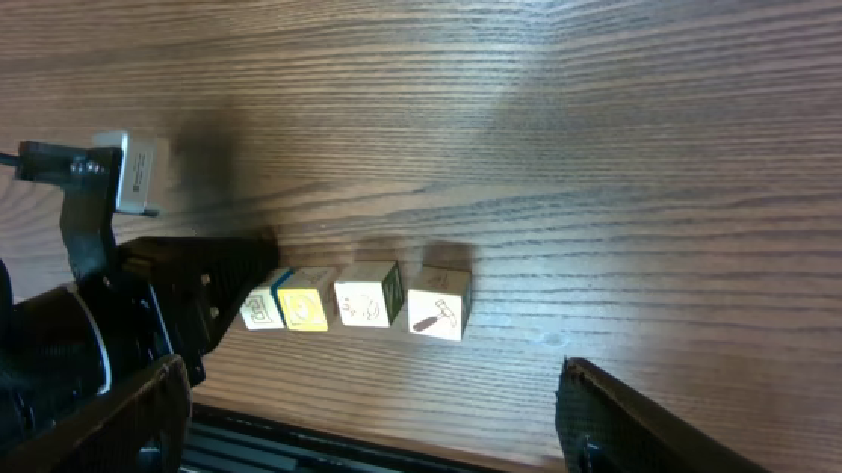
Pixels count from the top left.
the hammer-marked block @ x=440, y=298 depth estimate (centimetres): 26.8
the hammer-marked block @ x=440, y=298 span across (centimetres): 3.3
